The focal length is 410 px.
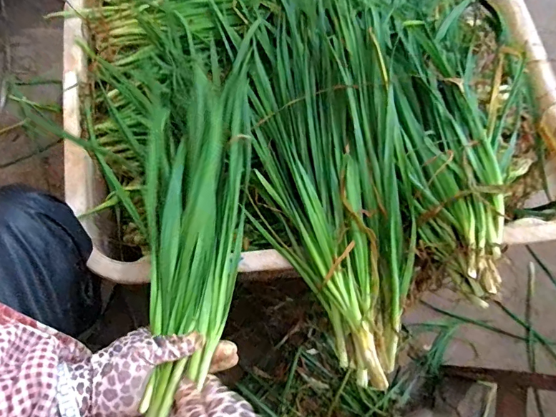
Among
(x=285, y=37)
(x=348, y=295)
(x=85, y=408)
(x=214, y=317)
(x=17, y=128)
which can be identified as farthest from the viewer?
(x=17, y=128)

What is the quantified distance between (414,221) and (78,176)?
1.358 feet

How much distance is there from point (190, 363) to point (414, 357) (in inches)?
23.27

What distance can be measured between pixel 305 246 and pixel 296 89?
212 millimetres

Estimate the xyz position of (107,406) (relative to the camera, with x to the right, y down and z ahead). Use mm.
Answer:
(-152, 177, 337)

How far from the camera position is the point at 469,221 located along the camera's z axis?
1.586ft

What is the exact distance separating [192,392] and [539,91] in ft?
2.025

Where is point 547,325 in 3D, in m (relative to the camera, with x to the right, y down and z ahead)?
(0.530, 0.239, 0.916)

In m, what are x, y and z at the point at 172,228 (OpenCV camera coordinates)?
(-0.112, 0.021, 0.419)

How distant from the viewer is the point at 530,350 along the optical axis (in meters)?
0.890

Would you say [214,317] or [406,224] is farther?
[406,224]

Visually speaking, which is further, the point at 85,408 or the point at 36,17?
the point at 36,17

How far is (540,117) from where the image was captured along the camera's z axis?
63.5cm

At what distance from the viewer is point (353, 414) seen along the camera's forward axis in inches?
30.20

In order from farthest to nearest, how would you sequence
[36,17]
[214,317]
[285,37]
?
1. [36,17]
2. [285,37]
3. [214,317]

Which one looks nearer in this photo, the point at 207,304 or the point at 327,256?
the point at 207,304

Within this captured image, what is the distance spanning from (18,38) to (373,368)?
1.066m

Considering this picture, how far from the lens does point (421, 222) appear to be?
20.22 inches

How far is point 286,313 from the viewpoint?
80.9 centimetres

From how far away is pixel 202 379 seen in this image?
0.370 meters

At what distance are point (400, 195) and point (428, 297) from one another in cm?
44.9

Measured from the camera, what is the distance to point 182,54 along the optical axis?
1.872ft

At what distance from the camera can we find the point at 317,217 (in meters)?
0.492
